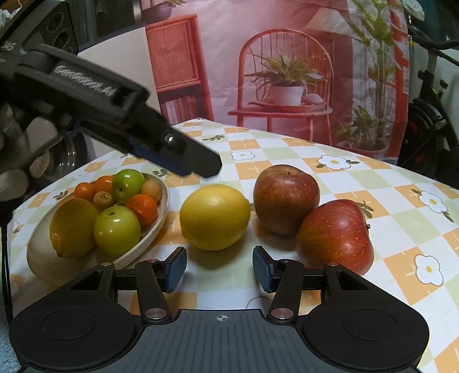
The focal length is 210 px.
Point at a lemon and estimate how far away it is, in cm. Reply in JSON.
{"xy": [215, 213], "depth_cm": 15.8}
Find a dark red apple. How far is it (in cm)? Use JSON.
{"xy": [286, 193], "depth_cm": 16.6}
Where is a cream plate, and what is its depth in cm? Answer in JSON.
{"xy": [46, 266], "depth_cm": 17.8}
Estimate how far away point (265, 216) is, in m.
0.181
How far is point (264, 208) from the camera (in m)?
0.177
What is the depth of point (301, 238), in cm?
14.4
